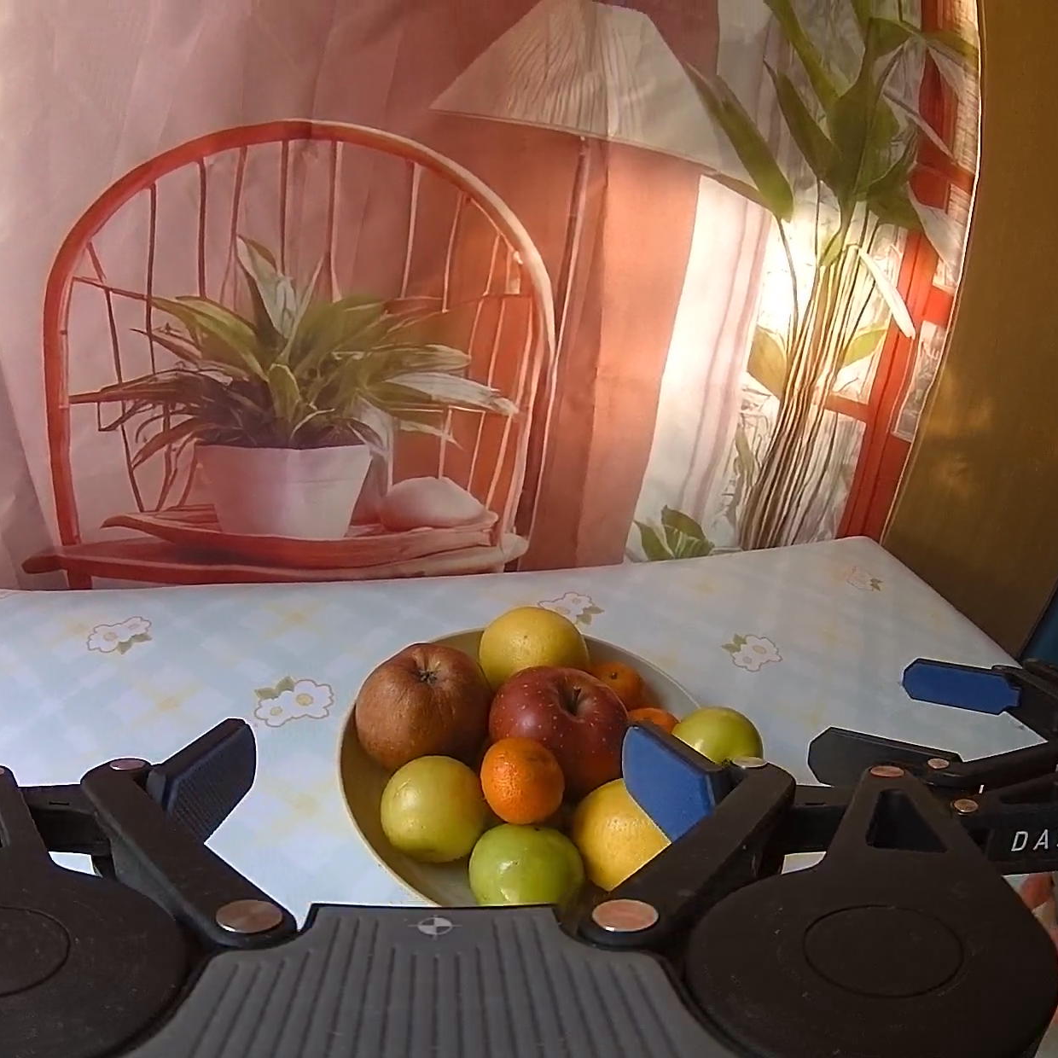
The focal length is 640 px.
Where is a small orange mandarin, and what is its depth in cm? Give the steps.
Position in the image: (522, 776)
Endpoints: (481, 780), (563, 780)
Size in pixels = 563 - 481 = 82 px
Actual size ≈ 3.2 cm
Depth = focal length × actual size / size in pixels = 640 × 3.2 / 82 = 25.0 cm
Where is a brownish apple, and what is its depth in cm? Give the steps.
Position in the image: (427, 702)
Endpoints: (354, 711), (491, 699)
Size in pixels = √((491 - 354)² + (711 - 699)²) = 138 px
Actual size ≈ 6.3 cm
Depth = focal length × actual size / size in pixels = 640 × 6.3 / 138 = 29.2 cm
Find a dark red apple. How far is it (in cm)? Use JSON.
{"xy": [569, 710], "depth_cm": 26.7}
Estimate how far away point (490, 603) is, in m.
0.439
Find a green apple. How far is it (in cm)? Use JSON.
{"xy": [522, 864], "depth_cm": 21.5}
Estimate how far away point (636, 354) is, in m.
0.496
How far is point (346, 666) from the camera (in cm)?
37.1
